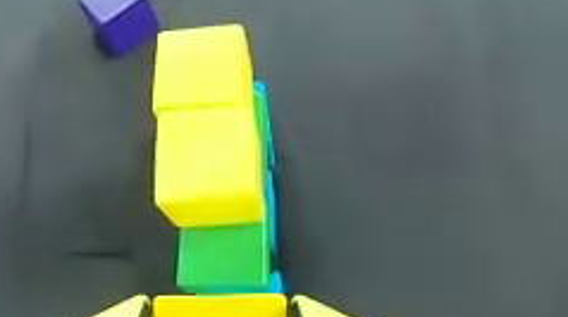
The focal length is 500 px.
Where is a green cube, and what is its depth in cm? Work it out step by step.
Location: (225, 258)
Edge pixels: (180, 257), (268, 257)
Apparent span = 268 - 180 = 88 px
True span ≈ 2.9 cm
Distance from the camera = focal length × true span / apparent span = 500 × 2.9 / 88 = 16.5 cm
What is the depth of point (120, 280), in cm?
22.2
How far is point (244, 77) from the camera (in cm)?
16.1
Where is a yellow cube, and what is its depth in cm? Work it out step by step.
Location: (208, 160)
Edge pixels: (202, 109), (211, 226)
Apparent span = √((211 - 202)² + (226 - 109)²) = 117 px
True span ≈ 3.6 cm
Distance from the camera = focal length × true span / apparent span = 500 × 3.6 / 117 = 15.4 cm
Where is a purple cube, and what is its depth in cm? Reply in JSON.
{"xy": [118, 8], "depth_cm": 26.2}
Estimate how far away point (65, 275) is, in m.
0.226
